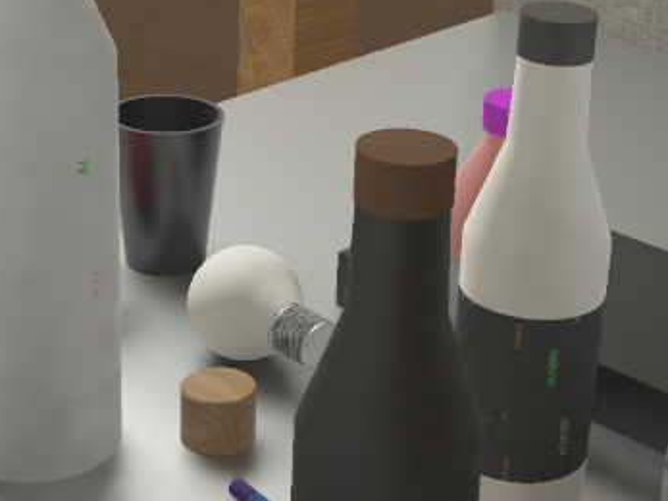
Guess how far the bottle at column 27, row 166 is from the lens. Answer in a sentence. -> The bottle at column 27, row 166 sits about 65.3 centimetres away.
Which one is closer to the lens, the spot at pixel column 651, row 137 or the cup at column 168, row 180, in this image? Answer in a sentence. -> It looks like the cup at column 168, row 180 is nearer.
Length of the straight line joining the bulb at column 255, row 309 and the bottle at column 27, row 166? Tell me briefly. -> About 17.1 centimetres apart.
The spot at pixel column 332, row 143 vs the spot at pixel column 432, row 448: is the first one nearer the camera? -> nope
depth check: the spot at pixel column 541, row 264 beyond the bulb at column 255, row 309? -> nope
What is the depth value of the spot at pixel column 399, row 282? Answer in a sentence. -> I'd say 46.6 centimetres.
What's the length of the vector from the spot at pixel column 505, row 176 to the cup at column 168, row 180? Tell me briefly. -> Looks like 30.2 centimetres.
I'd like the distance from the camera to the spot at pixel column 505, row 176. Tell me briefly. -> 61.8 centimetres or so.
